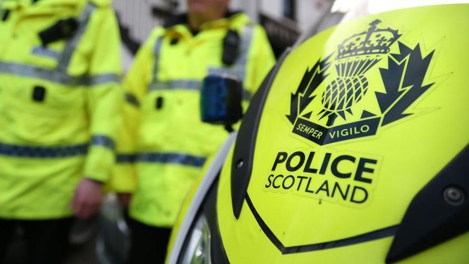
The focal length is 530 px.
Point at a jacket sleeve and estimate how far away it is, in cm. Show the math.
Pixel: (102, 92)
Edge pixels: (101, 180), (104, 6)
Size in the image = √((104 - 101)² + (180 - 6)²) = 174 px
Real size ≈ 57.2 cm
Depth = focal length · real size / size in the image = 530 · 57.2 / 174 = 174.2 cm
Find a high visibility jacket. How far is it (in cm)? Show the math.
Pixel: (178, 110)
Edge pixels: (131, 216), (232, 15)
Size in the image = √((232 - 131)² + (216 - 15)²) = 225 px
Real size ≈ 79.4 cm
Depth = focal length · real size / size in the image = 530 · 79.4 / 225 = 187.0 cm
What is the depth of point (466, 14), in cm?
85.1
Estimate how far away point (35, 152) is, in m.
1.646
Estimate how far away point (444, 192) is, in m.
0.737
